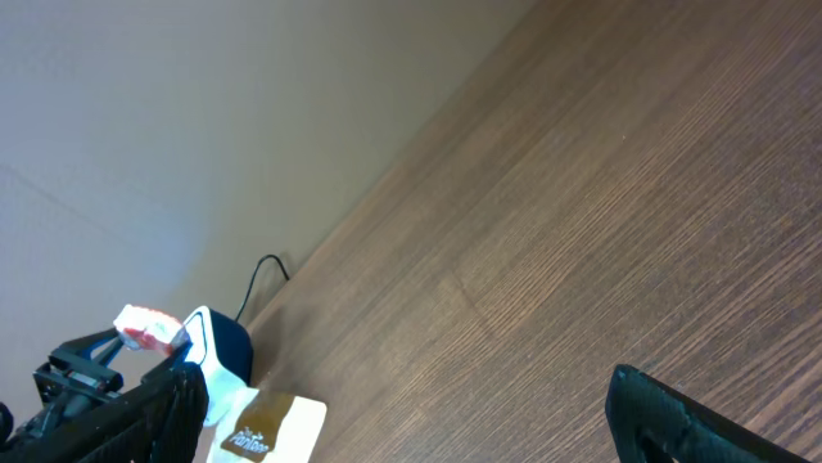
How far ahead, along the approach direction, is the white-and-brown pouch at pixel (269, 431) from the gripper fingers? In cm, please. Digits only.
20.2
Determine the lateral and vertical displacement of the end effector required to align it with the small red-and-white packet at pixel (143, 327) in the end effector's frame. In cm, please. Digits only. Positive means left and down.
[+27.9, +20.2]
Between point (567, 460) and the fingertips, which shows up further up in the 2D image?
The fingertips.
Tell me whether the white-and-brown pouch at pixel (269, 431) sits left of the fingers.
Yes.
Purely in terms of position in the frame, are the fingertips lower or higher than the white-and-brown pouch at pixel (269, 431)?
Higher.
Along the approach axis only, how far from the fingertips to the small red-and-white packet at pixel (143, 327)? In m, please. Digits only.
0.279
